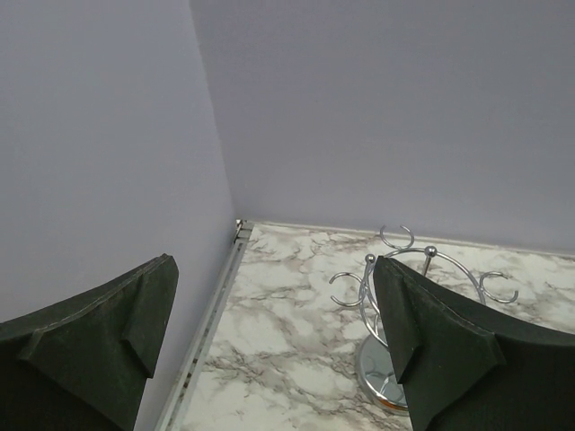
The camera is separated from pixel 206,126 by 679 mm.
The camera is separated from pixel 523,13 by 506 mm.
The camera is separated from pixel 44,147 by 331 mm.
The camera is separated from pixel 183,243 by 635 mm.
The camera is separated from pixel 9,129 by 295 mm.
